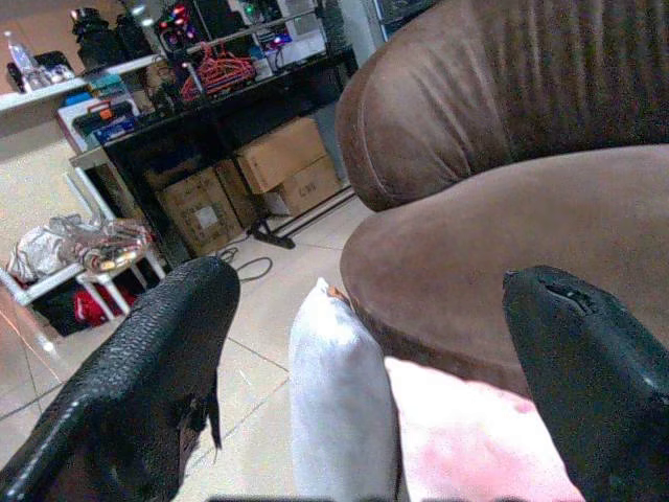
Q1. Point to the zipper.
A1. not found

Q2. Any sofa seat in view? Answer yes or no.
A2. yes

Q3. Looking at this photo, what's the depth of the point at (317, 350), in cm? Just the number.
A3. 56.7

